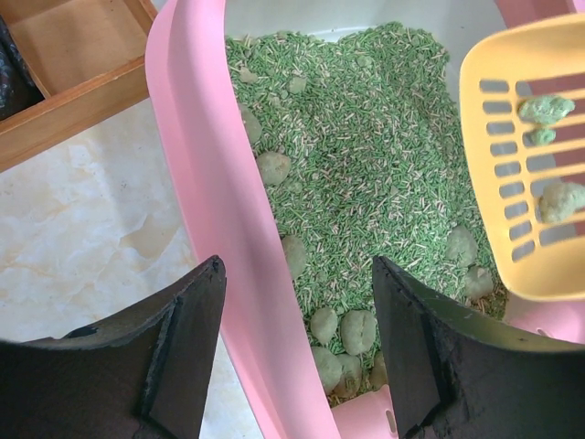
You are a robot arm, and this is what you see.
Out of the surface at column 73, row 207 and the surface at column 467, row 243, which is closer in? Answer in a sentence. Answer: Of the surface at column 73, row 207 and the surface at column 467, row 243, the shallower in depth is the surface at column 73, row 207.
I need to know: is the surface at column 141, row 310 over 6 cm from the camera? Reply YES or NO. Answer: YES
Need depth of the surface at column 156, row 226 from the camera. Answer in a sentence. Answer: The surface at column 156, row 226 lies at roughly 27.4 cm from the camera.
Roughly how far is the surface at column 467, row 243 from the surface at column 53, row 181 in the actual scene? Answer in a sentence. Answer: As the crow flies, the surface at column 467, row 243 to the surface at column 53, row 181 is 33.4 cm.
